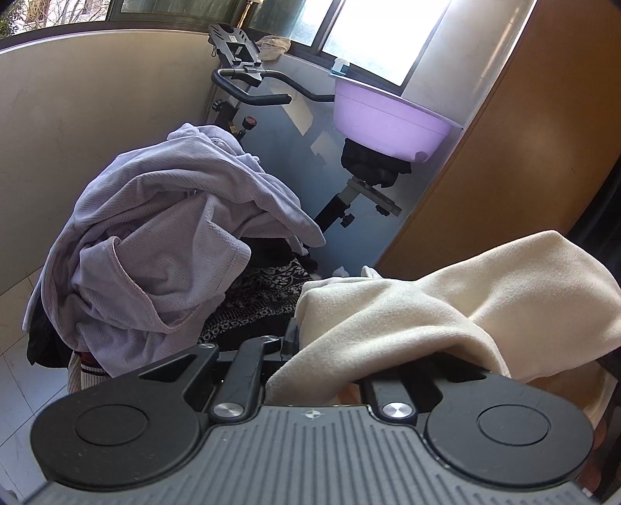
Query: Distance of pixel (137, 36) from the lens? Reply in plain English.
Result: That's 72 centimetres.
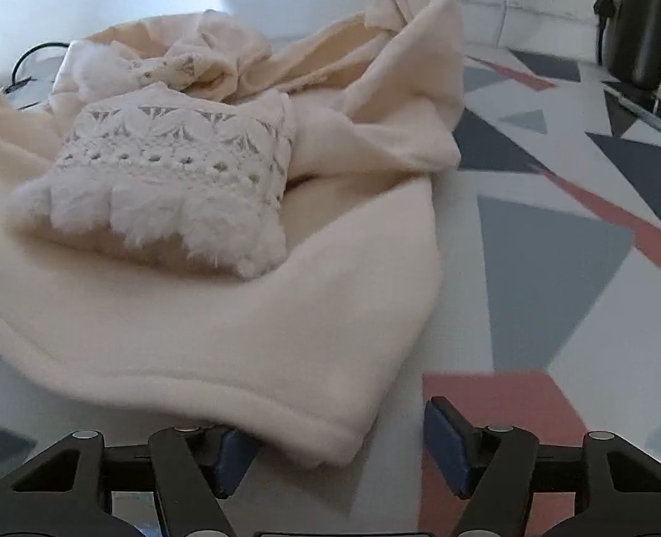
Query: Distance of pixel (73, 18) from the lens? Reply in plain English.
Result: That's 55 centimetres.
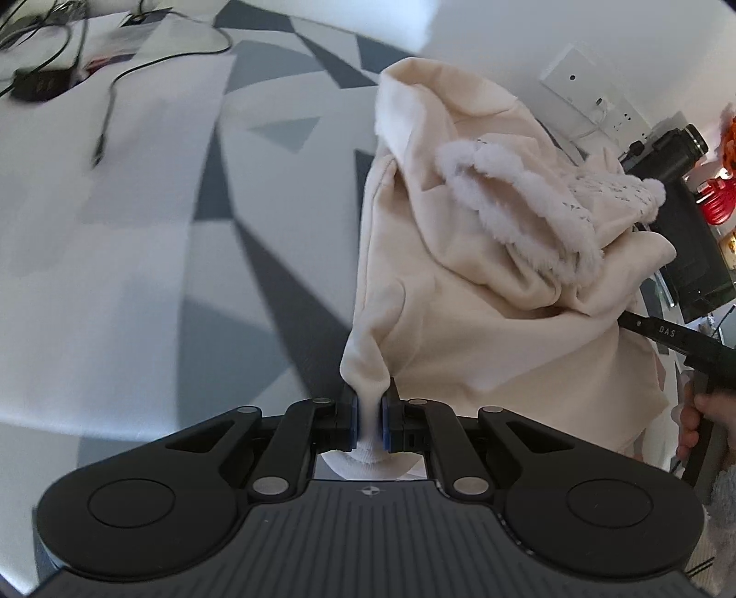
Query: Distance of pixel (356, 131) from the lens? Reply in plain English.
Result: That's 25 centimetres.
